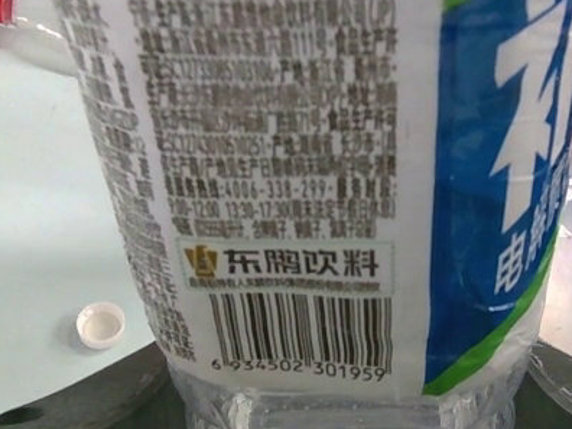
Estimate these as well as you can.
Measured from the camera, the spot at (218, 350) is 8 cm away.
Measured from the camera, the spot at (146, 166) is 7 cm away.
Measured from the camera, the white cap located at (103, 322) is 42 cm away.
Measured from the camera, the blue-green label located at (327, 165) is 6 cm away.
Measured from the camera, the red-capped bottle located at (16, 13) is 55 cm away.
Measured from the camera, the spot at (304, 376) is 8 cm away.
